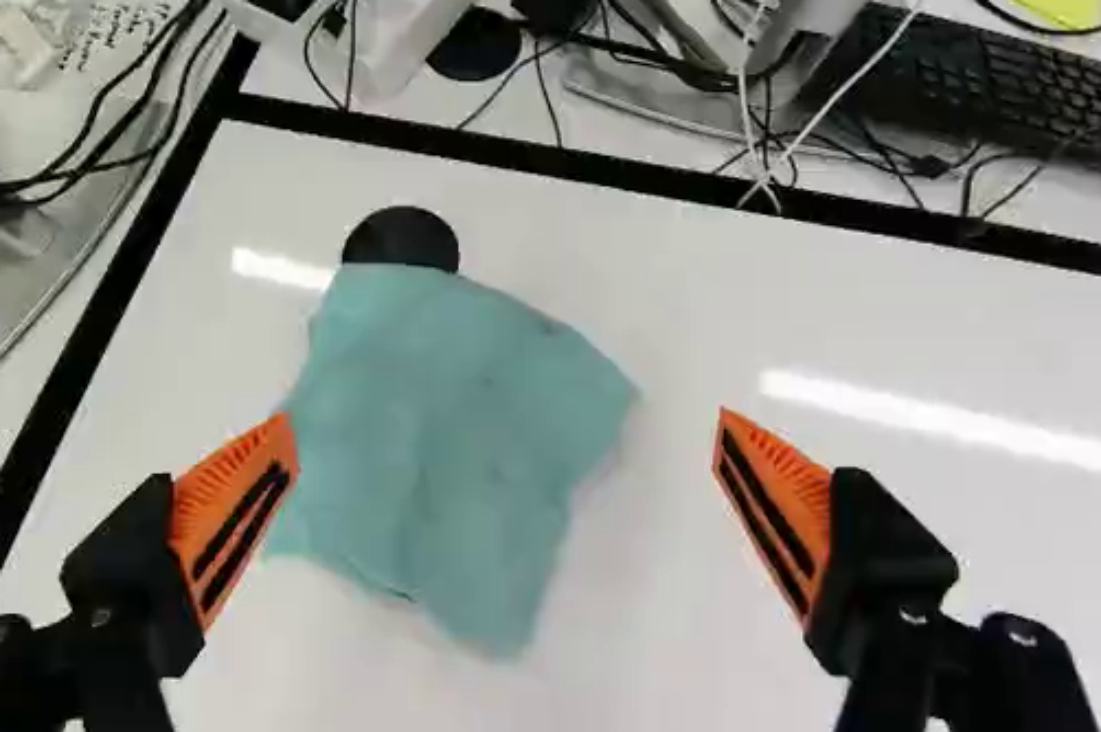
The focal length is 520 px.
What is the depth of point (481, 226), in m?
0.404
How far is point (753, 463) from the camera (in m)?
0.150
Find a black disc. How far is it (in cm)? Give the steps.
Pixel: (398, 235)
Endpoints: (349, 232), (456, 242)
Apparent size = sqrt((456 - 349)**2 + (242 - 232)**2) = 107 px
Physical size ~ 8.2 cm
Distance = focal length * physical size / apparent size = 520 * 8.2 / 107 = 39.9 cm
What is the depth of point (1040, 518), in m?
0.332
